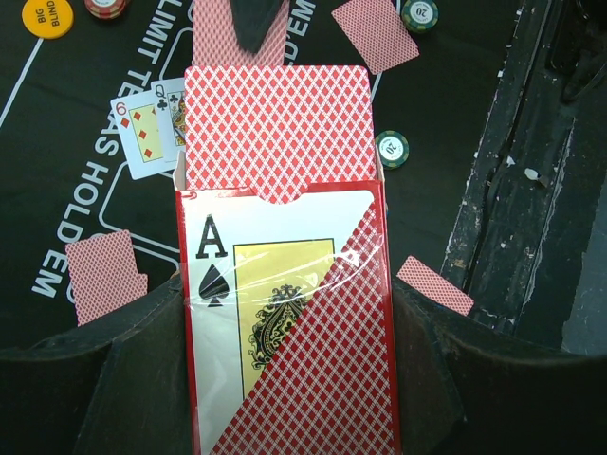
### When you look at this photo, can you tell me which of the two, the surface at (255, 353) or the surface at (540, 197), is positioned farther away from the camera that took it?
The surface at (540, 197)

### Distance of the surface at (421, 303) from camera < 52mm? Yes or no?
No

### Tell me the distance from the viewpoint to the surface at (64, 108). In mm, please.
374mm

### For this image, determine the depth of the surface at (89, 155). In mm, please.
371mm

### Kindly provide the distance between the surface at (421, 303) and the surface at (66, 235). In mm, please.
367mm

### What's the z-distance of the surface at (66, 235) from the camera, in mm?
361mm

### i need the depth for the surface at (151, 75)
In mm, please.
386mm

